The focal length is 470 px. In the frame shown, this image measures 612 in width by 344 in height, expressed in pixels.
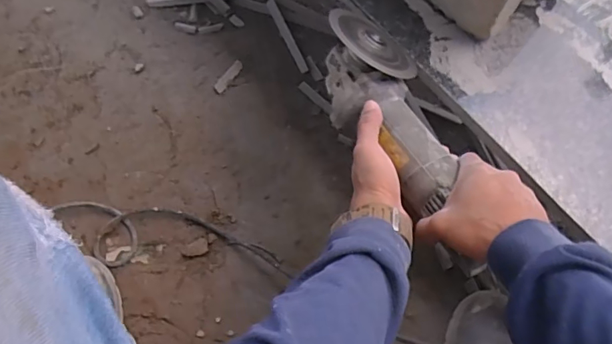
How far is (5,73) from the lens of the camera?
2.538 ft

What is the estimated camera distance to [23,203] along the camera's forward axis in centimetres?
24.1

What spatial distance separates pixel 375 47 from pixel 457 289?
370 millimetres

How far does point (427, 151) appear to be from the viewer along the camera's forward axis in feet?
1.45

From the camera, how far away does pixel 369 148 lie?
436mm

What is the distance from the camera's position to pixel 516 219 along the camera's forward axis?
0.36 meters

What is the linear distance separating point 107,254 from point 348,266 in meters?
0.46

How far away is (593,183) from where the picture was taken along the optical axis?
468 mm

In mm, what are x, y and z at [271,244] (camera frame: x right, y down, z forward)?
(-51, 106, 687)

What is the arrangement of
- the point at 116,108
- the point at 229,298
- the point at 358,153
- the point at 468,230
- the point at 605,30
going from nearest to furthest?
the point at 468,230
the point at 358,153
the point at 605,30
the point at 229,298
the point at 116,108

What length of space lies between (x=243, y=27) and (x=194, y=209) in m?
0.34

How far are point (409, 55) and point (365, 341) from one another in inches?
12.64

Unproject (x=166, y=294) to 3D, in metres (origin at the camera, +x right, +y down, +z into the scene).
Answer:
(-0.198, 0.173, 0.662)

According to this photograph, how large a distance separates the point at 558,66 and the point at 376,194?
0.27m

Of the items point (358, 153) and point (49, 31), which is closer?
point (358, 153)

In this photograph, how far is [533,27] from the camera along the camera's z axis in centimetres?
53.9

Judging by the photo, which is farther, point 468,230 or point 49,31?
point 49,31

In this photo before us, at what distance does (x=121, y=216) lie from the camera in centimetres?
68.5

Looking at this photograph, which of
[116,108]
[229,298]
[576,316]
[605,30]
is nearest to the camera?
[576,316]

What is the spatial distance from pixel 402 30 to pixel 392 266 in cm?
29.1

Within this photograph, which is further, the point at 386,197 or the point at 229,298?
the point at 229,298

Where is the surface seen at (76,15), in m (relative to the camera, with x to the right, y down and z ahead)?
(-0.400, -0.272, 0.818)

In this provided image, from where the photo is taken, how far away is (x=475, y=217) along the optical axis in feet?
1.24
